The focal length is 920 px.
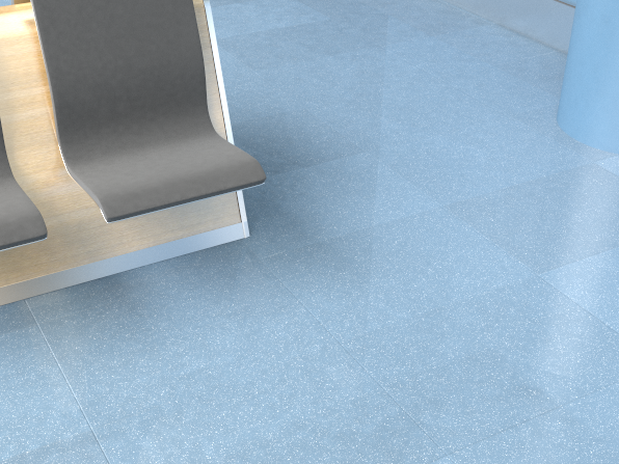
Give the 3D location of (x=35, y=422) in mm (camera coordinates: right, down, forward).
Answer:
(-697, 486, 2334)

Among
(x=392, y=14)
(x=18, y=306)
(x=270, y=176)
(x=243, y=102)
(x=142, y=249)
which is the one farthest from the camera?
(x=392, y=14)

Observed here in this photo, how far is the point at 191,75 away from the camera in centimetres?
287

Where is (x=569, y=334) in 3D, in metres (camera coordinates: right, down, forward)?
(0.75, 0.30, 2.71)

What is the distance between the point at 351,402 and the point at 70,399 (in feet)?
2.42

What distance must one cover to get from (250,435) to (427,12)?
11.4 feet

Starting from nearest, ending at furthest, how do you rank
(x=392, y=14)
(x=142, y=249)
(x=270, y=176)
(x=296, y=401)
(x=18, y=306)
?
1. (x=296, y=401)
2. (x=18, y=306)
3. (x=142, y=249)
4. (x=270, y=176)
5. (x=392, y=14)

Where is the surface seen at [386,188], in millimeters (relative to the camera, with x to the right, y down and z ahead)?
(287, -163, 3437)

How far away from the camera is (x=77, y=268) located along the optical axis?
2.85 meters

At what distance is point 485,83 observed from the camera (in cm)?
433

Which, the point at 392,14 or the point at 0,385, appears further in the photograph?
the point at 392,14

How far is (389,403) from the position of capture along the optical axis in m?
2.44

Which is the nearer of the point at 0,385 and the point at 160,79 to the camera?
the point at 0,385

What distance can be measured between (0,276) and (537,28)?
10.5ft

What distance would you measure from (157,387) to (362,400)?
0.55 m

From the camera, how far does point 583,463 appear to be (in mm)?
2283

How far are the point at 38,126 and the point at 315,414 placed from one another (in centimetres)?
119

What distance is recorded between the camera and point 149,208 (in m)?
2.52

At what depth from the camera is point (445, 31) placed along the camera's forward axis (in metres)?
4.95

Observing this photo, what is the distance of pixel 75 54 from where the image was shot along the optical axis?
2.68 m

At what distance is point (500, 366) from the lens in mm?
2582

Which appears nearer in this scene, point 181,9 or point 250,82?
point 181,9

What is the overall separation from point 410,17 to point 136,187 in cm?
299
